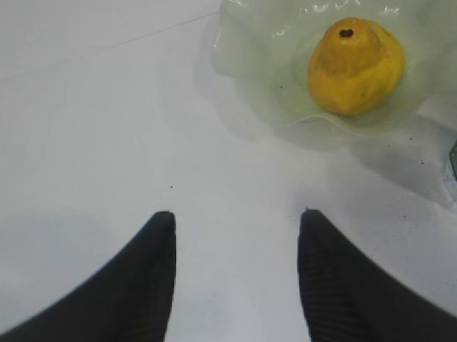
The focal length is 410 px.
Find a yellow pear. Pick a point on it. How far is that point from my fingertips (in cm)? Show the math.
Where the fingertips would meet: at (236, 239), depth: about 12.0 cm
Yellow pear: at (357, 66), depth: about 28.8 cm
Forward = object depth - fingertip depth = 28.8 - 12.0 = 16.8 cm
Right of the fingertips: about 8.9 cm
Down from the fingertips: about -7.9 cm
Straight-line distance = sqrt(forward^2 + right^2 + down^2) = sqrt(16.8^2 + 8.9^2 + (-7.9)^2) = 20.6 cm
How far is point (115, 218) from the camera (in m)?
0.340
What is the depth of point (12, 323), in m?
0.313
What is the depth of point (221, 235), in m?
0.312
